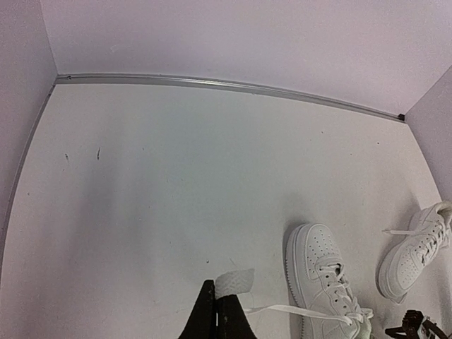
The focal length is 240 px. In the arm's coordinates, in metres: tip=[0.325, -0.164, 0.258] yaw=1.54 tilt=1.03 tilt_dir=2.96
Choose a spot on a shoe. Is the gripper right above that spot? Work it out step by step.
Shoe: at (319, 271)
Spot straight below the gripper: (175, 294)
Error right in the image: about 0.192 m
Error up in the image: about 0.026 m
Image right, in the arm's axes = (cos(yaw), sin(yaw)) = (cos(1.54), sin(1.54)) = (0.031, 1.000)
Image up, in the arm's axes = (-sin(yaw), cos(yaw)) = (-1.000, 0.031)
Move = error right * image right + error up * image up = 0.192 * (0.031, 1.000) + 0.026 * (-1.000, 0.031) = (-0.020, 0.193) m
New position = tip + move = (0.325, -0.164) + (-0.020, 0.193) = (0.305, 0.029) m
Length of the move = sqrt((-0.020)^2 + 0.193^2) = 0.194 m
Lined up (within 0.02 m)? 0.194 >= 0.02, so no
